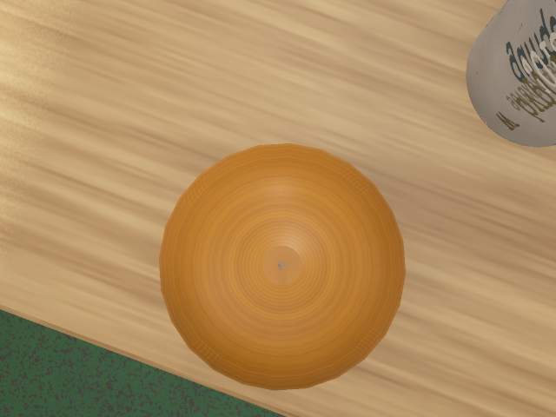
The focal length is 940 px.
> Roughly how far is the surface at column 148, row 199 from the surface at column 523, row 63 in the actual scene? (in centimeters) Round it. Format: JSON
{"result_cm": 15}
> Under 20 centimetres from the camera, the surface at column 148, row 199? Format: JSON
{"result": false}
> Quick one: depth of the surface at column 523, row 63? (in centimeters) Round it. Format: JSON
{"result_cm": 27}
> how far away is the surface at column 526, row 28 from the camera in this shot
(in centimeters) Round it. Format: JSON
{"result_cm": 26}
